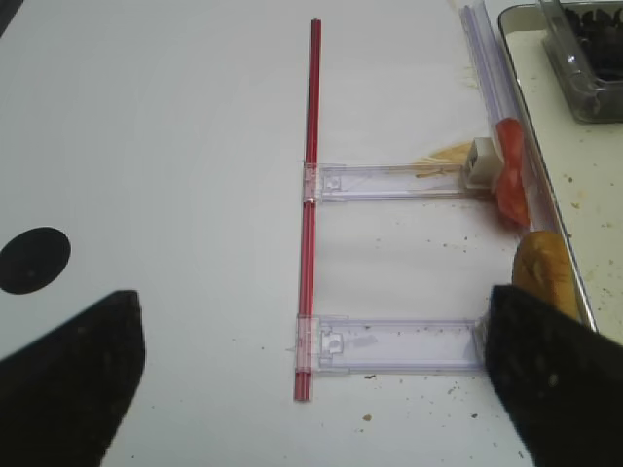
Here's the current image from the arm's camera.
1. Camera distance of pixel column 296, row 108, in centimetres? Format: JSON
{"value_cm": 41.9}
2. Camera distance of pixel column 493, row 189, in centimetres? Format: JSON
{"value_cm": 35.1}
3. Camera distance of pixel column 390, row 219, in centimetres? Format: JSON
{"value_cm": 35.7}
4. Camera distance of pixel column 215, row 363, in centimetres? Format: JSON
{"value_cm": 30.5}
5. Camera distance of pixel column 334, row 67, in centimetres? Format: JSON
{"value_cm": 44.5}
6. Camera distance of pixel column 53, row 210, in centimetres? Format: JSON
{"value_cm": 37.2}
